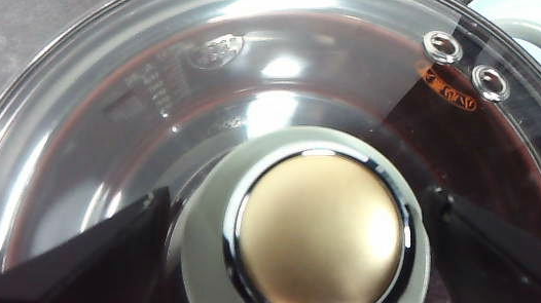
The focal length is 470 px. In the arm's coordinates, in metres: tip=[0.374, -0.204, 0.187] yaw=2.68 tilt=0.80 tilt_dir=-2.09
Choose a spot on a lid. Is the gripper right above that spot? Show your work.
Lid: at (226, 53)
Where the gripper would land: (297, 200)
Error right in the picture ~ -0.028 m
Error up in the picture ~ 0.075 m
Picture right, in the arm's axes = (cos(yaw), sin(yaw)) = (cos(2.68), sin(2.68)) = (-0.895, 0.445)
Picture up, in the arm's axes = (-sin(yaw), cos(yaw)) = (-0.445, -0.895)
Move = error right * picture right + error up * picture up = -0.028 * (-0.895, 0.445) + 0.075 * (-0.445, -0.895) = (-0.008, -0.080) m
Goal = tip + move = (0.374, -0.204) + (-0.008, -0.080) = (0.366, -0.284) m
Distance to move = sqrt((-0.008)**2 + (-0.080)**2) = 0.080 m
Lined up (within 0.02 m)? 0.080 >= 0.02, so no
